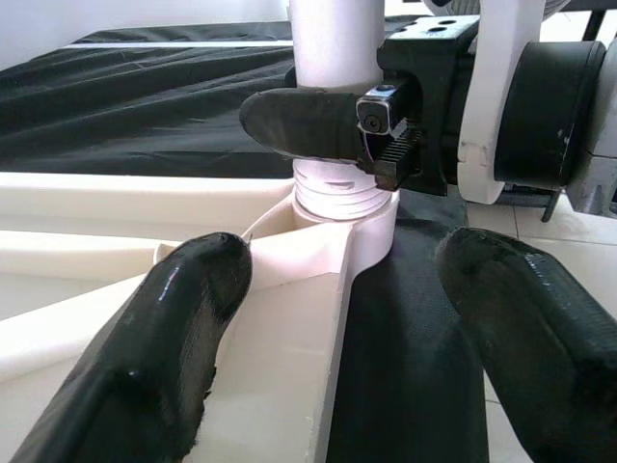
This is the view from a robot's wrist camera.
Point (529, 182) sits 11.3 centimetres from the camera.
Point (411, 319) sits 18.9 centimetres from the camera.
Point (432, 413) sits 15.6 centimetres from the camera.
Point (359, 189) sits 17.0 centimetres from the camera.
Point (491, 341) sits 7.8 centimetres from the camera.
